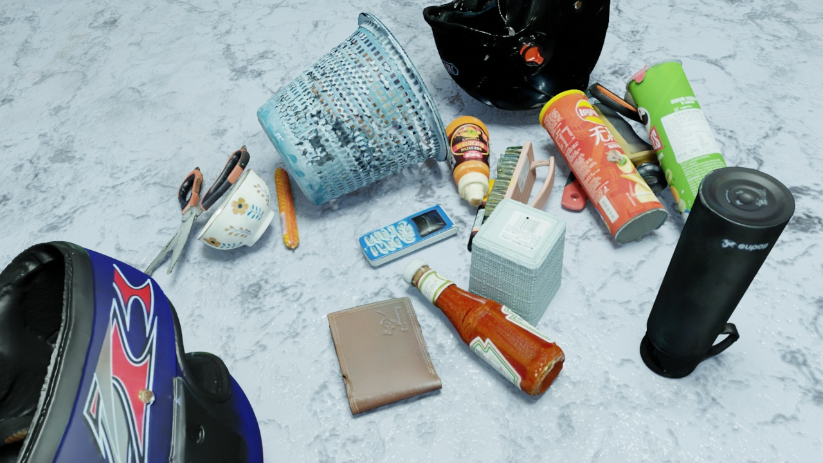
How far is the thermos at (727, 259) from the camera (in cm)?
54.5
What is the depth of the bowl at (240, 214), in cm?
76.9
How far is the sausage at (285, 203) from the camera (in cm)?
81.9
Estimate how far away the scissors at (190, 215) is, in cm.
80.4
